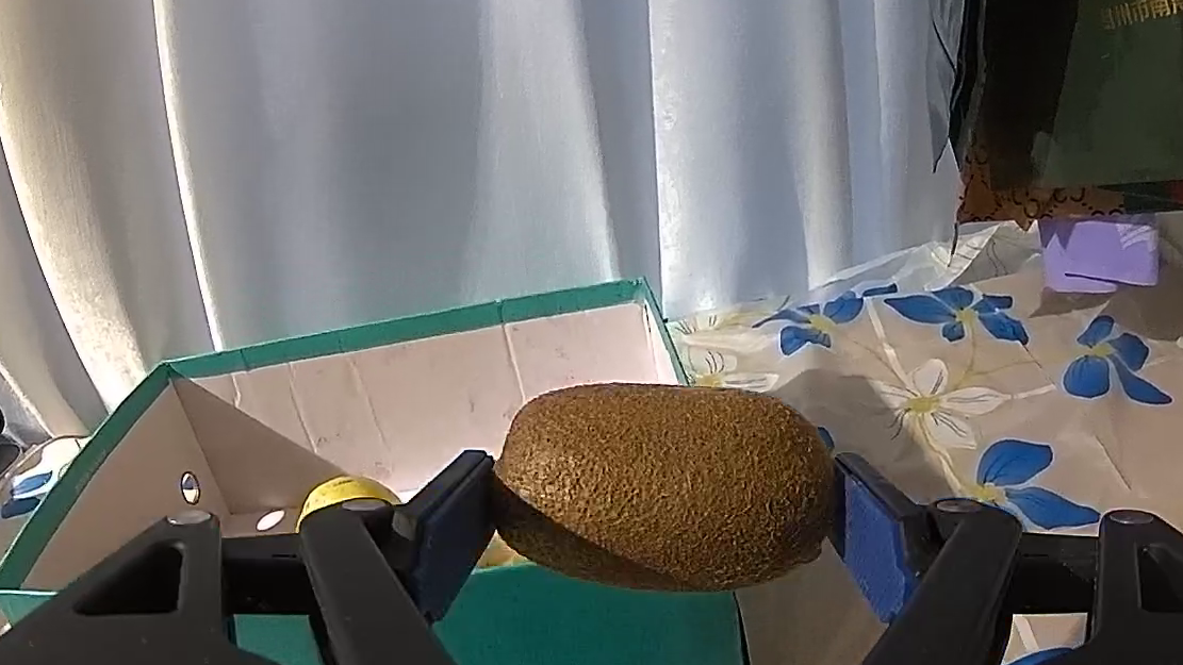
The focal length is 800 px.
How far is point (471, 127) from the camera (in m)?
0.531
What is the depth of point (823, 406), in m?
0.460
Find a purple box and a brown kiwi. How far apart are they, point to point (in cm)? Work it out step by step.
Purple box: pixel (1101, 251), depth ≈ 40.8 cm
Brown kiwi: pixel (664, 488), depth ≈ 11.6 cm
Offset across the image ≈ 25.9 cm
Depth offset = 40.8 - 11.6 = 29.2 cm
Total distance = √(offset across the image² + depth offset²) = √(25.9² + 29.2²) = 39.0 cm
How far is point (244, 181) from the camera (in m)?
0.482
